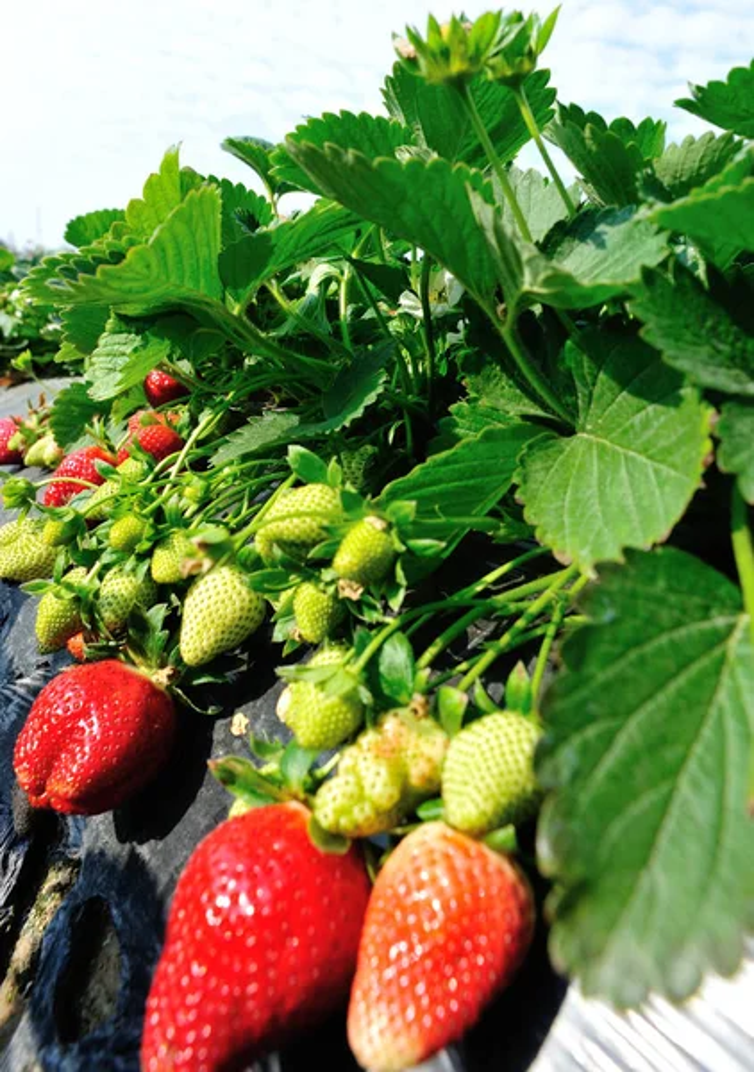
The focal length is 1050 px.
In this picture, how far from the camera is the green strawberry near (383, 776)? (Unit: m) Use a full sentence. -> The green strawberry near (383, 776) is at a depth of 0.207 metres.
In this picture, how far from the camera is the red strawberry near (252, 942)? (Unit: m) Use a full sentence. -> The red strawberry near (252, 942) is at a depth of 0.203 metres.
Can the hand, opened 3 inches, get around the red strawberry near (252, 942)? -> yep
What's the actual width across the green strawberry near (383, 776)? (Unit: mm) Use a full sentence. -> The width of the green strawberry near (383, 776) is 18 millimetres.
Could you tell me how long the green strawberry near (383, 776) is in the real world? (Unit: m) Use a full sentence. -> At its longest, the green strawberry near (383, 776) measures roughly 0.030 metres.
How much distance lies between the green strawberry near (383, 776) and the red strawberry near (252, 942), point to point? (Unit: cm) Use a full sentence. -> From the green strawberry near (383, 776) to the red strawberry near (252, 942) it is 4.0 centimetres.
